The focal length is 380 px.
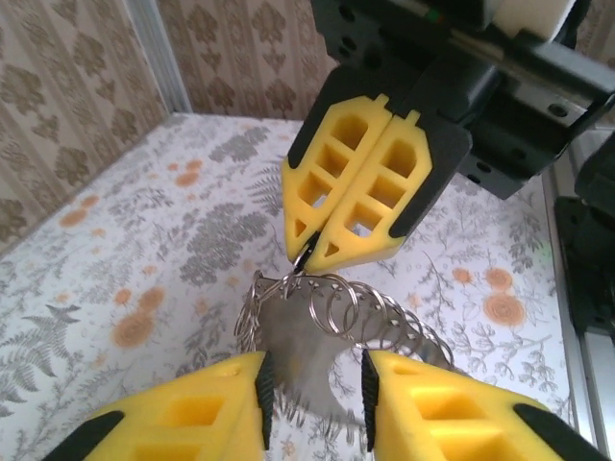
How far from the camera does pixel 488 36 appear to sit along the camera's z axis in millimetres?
116

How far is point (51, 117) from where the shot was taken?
0.60 meters

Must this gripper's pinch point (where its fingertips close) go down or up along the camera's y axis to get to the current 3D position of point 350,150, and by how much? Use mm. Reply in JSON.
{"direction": "up", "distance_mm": 62}

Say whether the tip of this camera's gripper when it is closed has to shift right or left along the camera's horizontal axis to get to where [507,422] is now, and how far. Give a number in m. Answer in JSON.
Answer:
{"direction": "right", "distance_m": 0.030}

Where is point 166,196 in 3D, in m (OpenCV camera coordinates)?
(-0.229, -0.055, 0.593)

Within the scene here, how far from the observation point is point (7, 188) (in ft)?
1.83

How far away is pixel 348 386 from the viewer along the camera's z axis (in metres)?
0.34

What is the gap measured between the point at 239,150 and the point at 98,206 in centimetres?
24.9

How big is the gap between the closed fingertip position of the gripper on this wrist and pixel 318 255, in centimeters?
4.7

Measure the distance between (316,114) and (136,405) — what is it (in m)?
0.10

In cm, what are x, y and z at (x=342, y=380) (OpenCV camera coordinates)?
(3.0, 14.0, 34.9)

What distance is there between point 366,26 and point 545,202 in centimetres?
47.2

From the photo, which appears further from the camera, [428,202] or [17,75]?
[17,75]

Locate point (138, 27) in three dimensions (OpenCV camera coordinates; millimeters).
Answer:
(-338, -400, 728)

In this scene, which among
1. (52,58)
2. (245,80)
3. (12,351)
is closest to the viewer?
(12,351)

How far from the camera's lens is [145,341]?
403mm

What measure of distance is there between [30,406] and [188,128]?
546 millimetres

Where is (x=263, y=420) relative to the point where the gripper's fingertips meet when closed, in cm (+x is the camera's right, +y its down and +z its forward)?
(-1.2, 0.6, -1.4)

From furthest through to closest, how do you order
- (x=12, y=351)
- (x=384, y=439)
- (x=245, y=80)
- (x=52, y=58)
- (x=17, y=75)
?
(x=245, y=80) → (x=52, y=58) → (x=17, y=75) → (x=12, y=351) → (x=384, y=439)

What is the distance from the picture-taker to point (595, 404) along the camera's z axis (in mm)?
313

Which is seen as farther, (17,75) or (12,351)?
(17,75)

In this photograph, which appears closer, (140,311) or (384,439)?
(384,439)

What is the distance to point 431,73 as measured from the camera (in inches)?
4.62

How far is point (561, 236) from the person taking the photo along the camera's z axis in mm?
440

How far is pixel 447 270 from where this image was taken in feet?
1.41

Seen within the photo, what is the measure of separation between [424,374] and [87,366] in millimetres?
419

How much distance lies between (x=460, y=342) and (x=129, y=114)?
72.7 centimetres
